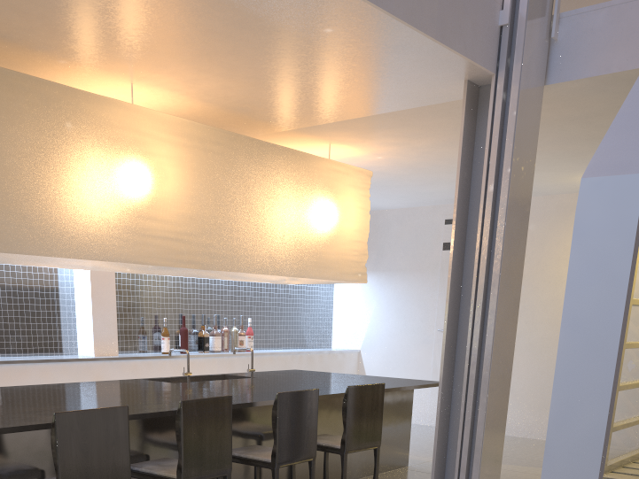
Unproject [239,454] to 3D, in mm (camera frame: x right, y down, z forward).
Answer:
(-228, 585, 2063)

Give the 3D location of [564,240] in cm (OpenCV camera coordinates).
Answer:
(124, 2, 404)

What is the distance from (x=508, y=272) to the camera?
7.18ft

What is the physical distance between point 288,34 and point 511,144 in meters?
0.65

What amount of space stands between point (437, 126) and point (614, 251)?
2535 mm

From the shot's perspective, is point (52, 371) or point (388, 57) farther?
point (52, 371)

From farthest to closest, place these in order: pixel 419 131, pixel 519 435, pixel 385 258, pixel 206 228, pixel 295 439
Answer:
pixel 385 258 > pixel 519 435 > pixel 419 131 > pixel 206 228 > pixel 295 439

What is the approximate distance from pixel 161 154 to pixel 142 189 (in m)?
0.12

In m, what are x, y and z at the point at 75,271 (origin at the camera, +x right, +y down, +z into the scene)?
(-1.08, 0.13, 3.39)

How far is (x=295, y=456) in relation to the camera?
203 centimetres

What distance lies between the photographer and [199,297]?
3989mm

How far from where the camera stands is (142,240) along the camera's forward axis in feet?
7.49

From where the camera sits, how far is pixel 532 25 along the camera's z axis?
7.33ft

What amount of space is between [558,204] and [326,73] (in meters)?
2.20

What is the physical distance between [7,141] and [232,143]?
2.59 feet

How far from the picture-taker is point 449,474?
2229mm

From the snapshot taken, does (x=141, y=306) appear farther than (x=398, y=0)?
Yes

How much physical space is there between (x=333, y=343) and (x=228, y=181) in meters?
2.46

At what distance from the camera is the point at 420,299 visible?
451 centimetres

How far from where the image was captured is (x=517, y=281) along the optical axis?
7.34ft

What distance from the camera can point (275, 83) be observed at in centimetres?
234

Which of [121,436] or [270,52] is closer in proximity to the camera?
[121,436]

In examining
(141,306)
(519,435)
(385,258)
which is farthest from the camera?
(385,258)
